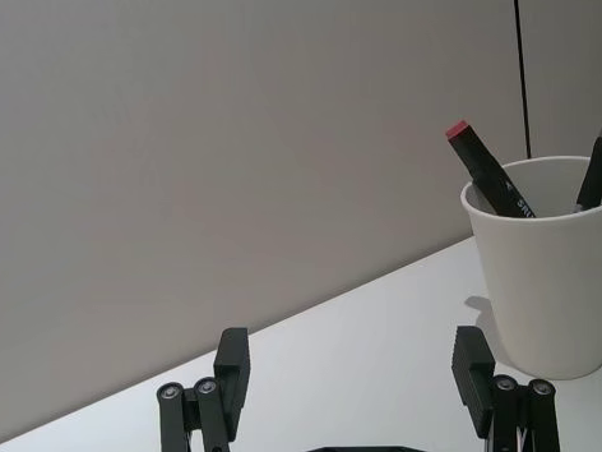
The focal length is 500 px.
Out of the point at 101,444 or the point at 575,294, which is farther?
the point at 101,444

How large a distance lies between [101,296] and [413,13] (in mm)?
319

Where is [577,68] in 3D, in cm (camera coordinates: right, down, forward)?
(26.2, -14.9, 46.0)

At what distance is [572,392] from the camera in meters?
0.27

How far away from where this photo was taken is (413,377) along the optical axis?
322 millimetres

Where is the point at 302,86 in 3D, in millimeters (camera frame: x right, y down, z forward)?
(2, -104, 377)

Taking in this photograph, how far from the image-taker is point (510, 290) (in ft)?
0.88

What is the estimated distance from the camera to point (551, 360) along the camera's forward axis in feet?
0.91

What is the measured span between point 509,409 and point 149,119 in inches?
11.51

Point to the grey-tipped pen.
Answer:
[597, 162]

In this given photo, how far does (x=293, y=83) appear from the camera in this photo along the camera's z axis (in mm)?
374

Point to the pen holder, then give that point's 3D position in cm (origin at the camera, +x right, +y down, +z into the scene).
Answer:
(551, 266), at (12.6, 2.0, 24.3)

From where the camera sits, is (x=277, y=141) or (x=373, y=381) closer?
(x=373, y=381)

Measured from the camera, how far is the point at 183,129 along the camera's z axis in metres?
0.36

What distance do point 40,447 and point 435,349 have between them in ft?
0.95

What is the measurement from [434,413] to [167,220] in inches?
8.89

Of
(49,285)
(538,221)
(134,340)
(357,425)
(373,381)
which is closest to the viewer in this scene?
(538,221)

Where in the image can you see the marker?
(489, 170)

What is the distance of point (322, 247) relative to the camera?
0.42 metres

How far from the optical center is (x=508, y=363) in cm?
30.7
